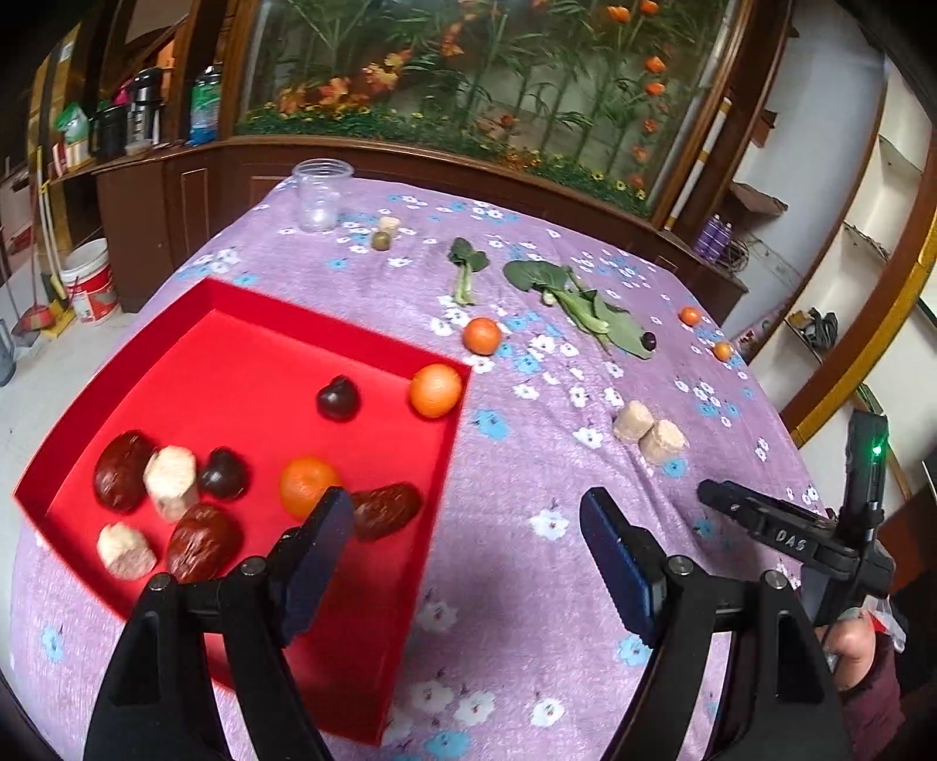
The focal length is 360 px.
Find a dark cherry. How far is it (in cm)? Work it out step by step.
Location: (339, 400)
Opposite edges: (325, 386), (353, 417)
Size in the image = sqrt((353 - 325)^2 + (417 - 386)^2) = 42 px
True size: about 2.6 cm
Distance from the camera = focal length * true size / size in the image = 360 * 2.6 / 42 = 22.3 cm
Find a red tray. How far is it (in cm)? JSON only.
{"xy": [232, 366], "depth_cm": 22.2}
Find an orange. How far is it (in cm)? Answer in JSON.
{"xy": [304, 479], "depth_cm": 16.2}
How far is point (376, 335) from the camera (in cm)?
24.5
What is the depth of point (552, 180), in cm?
119.2
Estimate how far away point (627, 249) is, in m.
1.37
